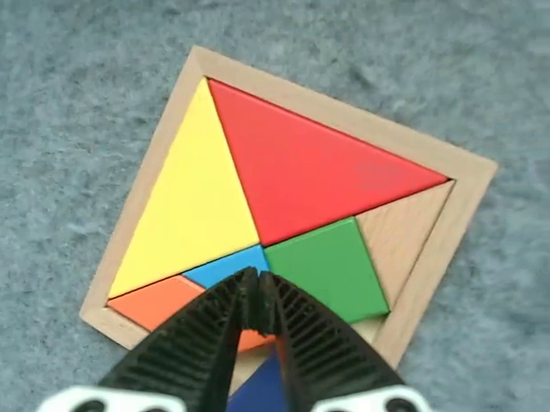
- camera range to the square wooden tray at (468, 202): 12.9 cm
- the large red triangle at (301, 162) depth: 14.1 cm
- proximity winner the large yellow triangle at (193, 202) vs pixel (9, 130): The large yellow triangle at (193, 202)
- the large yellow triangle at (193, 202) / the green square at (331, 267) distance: 5.8 cm
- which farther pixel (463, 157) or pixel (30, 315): Pixel (30, 315)
